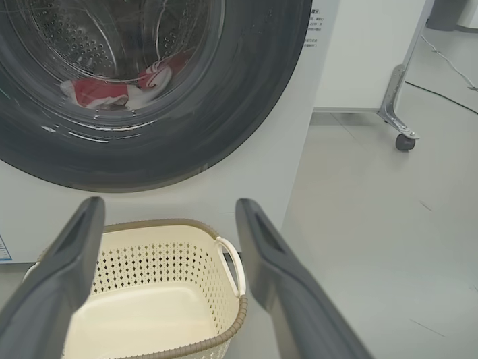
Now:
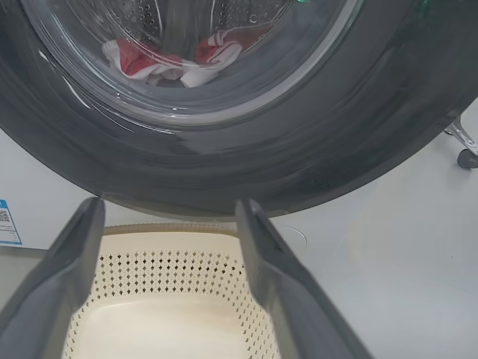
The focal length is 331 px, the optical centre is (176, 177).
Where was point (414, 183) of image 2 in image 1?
[357, 169]
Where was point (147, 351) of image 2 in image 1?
[129, 334]
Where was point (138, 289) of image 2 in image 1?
[117, 284]
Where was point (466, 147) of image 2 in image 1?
[400, 132]
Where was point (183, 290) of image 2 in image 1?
[156, 280]
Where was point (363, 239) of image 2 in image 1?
[313, 221]
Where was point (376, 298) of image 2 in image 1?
[325, 268]
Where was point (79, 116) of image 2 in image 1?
[48, 141]
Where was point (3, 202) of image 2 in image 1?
out of view
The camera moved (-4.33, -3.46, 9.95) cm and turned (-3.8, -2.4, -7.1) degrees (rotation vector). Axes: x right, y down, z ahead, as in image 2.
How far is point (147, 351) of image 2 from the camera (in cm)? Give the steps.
Match in image 1: (129, 334)
Lens distortion: small
Without the rotation = (129, 334) rotated by (3.8, 2.4, 7.1) degrees = (127, 301)
Disparity in y = 301 - 351 = -50 px
Pixels from centre = 301 - 177 = 124 px
Depth = (focal length × move down - pixels from centre × move ahead) / disparity = (331 × (-3.46) - 124 × 9.95) / (-50) = (-1145.26 - 1233.8) / (-50) = -2379.06 / (-50) = 47.6 cm
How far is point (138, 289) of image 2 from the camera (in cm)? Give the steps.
Match in image 1: (117, 284)
Lens distortion: small
Without the rotation = (117, 284) rotated by (3.8, 2.4, 7.1) degrees = (121, 253)
Disparity in y = 253 - 289 = -36 px
Pixels from centre = 253 - 177 = 76 px
Depth = (focal length × move down - pixels from centre × move ahead) / disparity = (331 × (-3.46) - 76 × 9.95) / (-36) = (-1145.26 - 756.2) / (-36) = -1901.46 / (-36) = 52.8 cm
